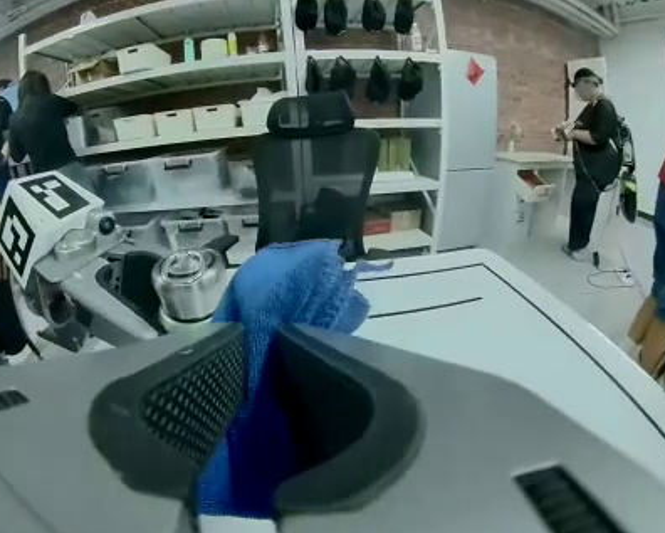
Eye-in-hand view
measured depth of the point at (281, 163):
36.8 inches.
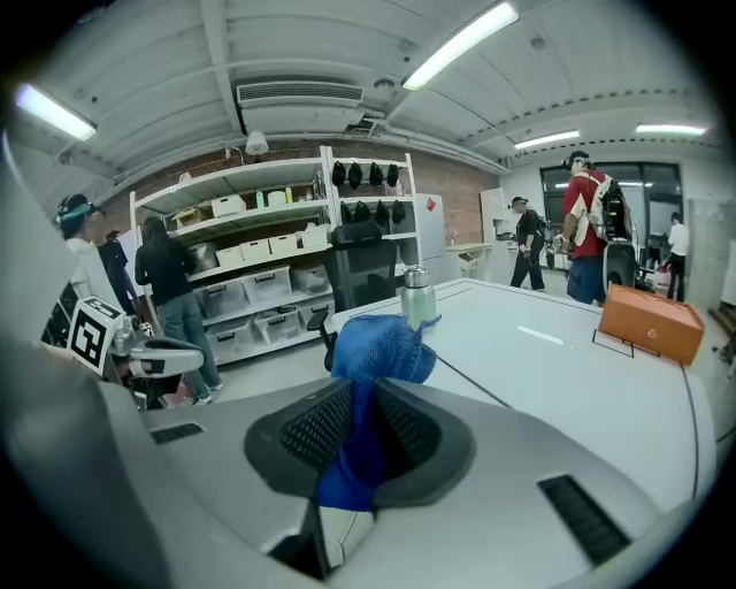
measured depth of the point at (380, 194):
94.8 inches.
